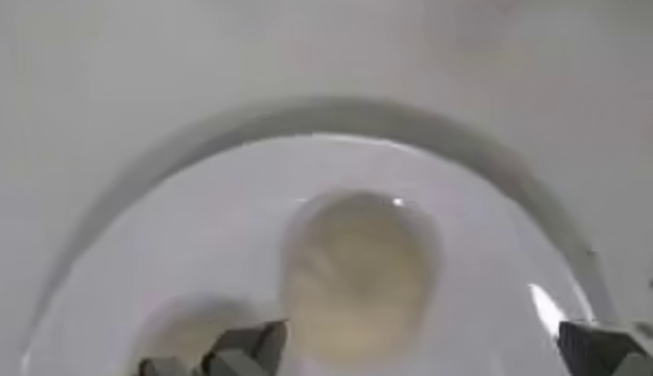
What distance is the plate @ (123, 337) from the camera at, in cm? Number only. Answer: 38.0
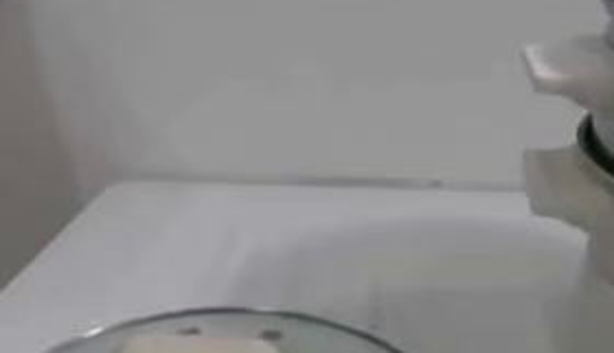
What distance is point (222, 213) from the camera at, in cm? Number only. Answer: 66.8
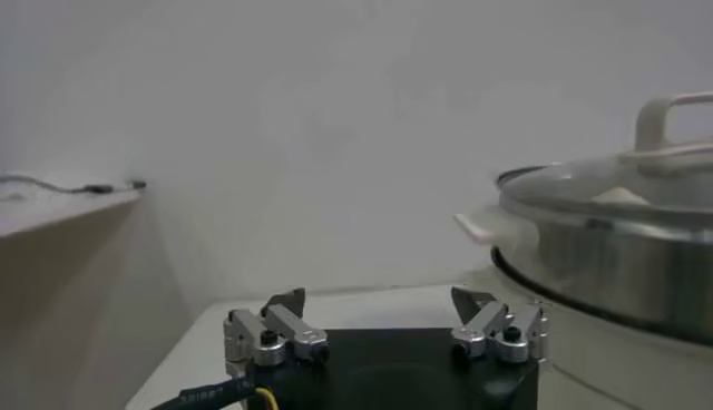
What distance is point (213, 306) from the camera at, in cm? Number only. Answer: 62.1
